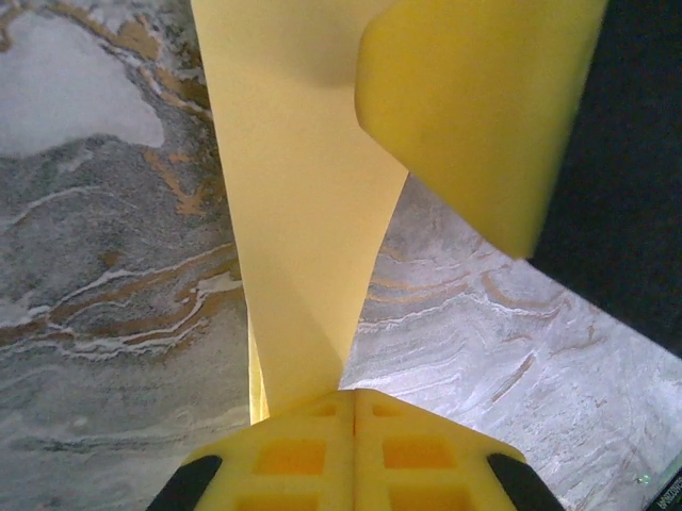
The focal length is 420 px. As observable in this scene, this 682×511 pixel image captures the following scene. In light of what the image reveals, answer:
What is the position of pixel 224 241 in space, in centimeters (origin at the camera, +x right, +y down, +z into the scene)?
(-2.2, -0.3, 7.6)

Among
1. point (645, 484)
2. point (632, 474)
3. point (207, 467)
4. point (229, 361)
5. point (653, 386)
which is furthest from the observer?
point (645, 484)

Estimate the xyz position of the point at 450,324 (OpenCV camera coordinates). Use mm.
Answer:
(30, 19, 119)

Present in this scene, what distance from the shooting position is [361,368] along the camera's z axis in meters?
0.10

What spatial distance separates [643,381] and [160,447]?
10.12 inches

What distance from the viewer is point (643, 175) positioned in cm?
3.8

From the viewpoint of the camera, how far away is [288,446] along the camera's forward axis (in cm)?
7.0

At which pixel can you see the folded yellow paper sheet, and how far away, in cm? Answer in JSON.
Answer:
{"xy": [304, 213], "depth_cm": 8.2}

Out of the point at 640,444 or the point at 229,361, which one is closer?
the point at 229,361

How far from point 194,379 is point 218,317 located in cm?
1.3

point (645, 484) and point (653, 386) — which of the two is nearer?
point (653, 386)

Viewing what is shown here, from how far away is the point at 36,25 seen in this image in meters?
0.05

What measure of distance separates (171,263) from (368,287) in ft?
0.15

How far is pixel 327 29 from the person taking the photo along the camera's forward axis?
0.07 m

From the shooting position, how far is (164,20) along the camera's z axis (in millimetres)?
62

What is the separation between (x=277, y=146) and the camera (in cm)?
7.6

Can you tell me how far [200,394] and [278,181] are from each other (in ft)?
0.14

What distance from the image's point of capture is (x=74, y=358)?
2.61 inches
